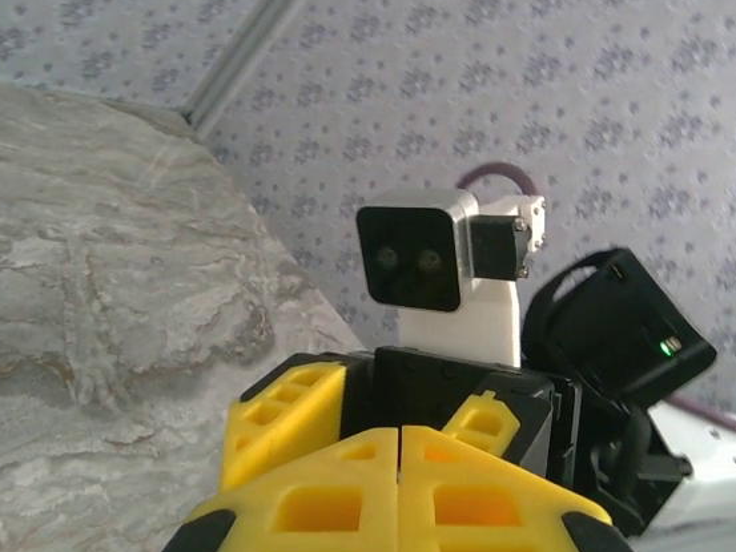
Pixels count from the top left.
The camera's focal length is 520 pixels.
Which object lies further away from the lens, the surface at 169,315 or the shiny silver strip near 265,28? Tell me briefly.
The shiny silver strip near 265,28 is further.
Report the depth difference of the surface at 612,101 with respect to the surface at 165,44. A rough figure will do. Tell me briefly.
-107 millimeters, approximately.
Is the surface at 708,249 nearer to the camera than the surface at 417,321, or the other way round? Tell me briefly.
The surface at 417,321, it seems.
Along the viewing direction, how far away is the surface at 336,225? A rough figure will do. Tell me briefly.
Its depth is about 826 millimeters.
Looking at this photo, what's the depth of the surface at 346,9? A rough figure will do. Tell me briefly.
Somewhere near 760 millimeters.
